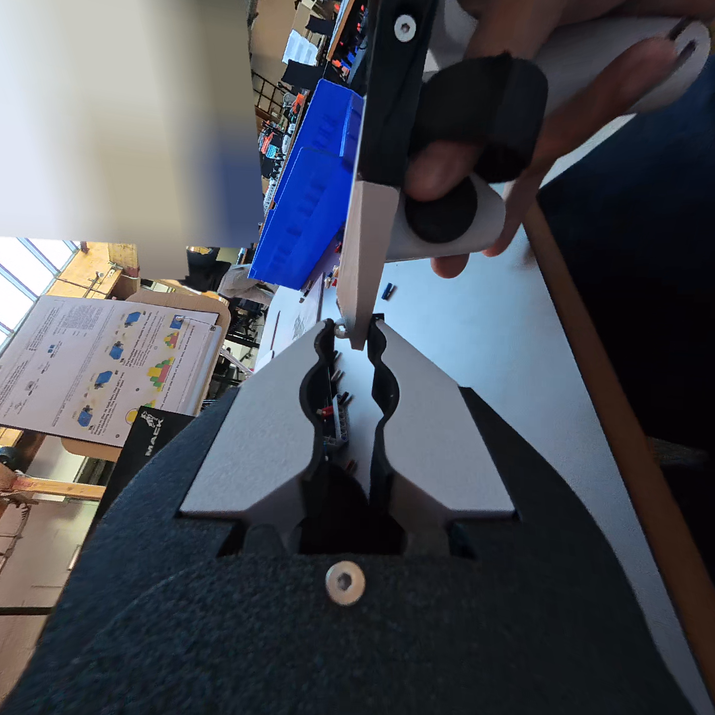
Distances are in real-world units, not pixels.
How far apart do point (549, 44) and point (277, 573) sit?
169 millimetres

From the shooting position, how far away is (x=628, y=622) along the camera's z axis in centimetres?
5.0

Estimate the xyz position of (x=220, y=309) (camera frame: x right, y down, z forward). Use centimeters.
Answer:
(-28.7, -10.0, 66.4)

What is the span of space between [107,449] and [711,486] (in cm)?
74.2

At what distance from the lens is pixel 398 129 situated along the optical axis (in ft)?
0.32

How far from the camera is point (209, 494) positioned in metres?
0.07

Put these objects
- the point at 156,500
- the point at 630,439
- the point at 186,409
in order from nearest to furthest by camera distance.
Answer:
the point at 156,500, the point at 630,439, the point at 186,409

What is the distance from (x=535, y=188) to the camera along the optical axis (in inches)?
6.09

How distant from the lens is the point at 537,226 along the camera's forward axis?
185mm

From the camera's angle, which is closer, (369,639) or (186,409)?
(369,639)

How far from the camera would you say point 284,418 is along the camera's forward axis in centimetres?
8.5

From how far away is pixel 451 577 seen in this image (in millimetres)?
51

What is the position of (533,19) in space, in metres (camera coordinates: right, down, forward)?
(0.049, -0.095, 0.093)

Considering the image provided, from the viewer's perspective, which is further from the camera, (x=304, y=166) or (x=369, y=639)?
(x=304, y=166)

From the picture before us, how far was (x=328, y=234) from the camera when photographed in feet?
1.77

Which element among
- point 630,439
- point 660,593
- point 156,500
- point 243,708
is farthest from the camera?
point 630,439

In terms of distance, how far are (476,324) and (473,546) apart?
0.15m

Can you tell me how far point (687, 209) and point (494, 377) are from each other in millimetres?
169

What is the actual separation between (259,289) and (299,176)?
6.716ft

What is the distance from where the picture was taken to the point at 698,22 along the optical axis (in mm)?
109

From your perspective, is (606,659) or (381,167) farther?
(381,167)

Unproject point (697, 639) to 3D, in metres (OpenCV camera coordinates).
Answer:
(0.088, 0.073, 0.086)

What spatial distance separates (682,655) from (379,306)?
0.26 metres
